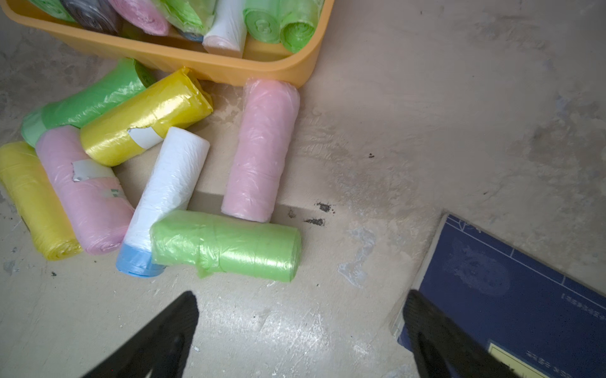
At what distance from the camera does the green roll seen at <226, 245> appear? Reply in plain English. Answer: The camera is separated from the green roll seen at <226, 245> by 20.0 centimetres.
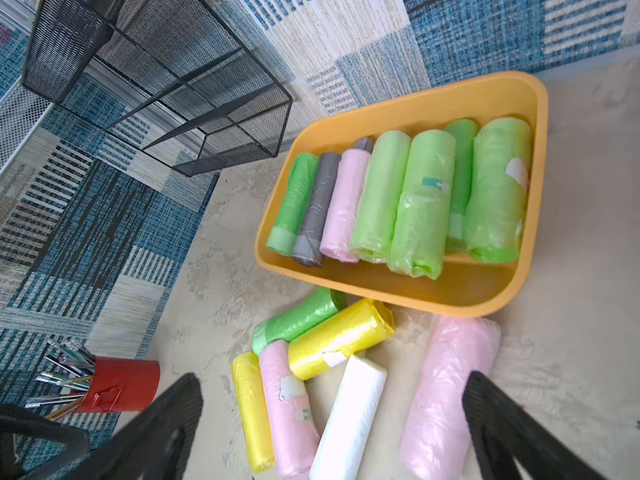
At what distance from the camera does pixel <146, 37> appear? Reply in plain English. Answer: The camera is separated from pixel <146, 37> by 51.3 centimetres.
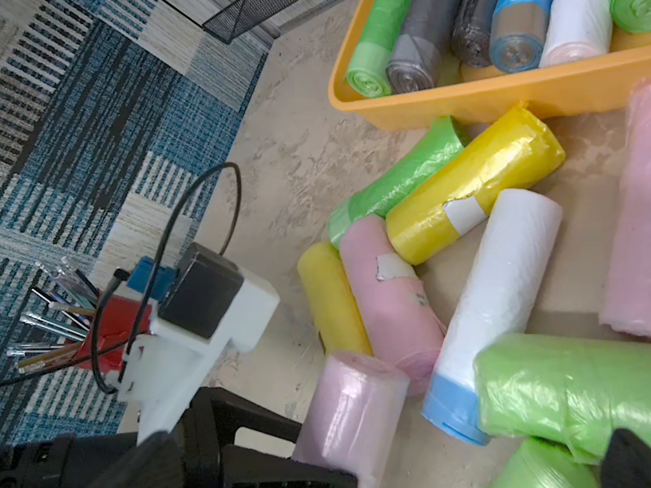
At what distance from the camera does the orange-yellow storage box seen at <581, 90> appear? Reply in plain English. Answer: The camera is separated from the orange-yellow storage box seen at <581, 90> by 24.6 centimetres.
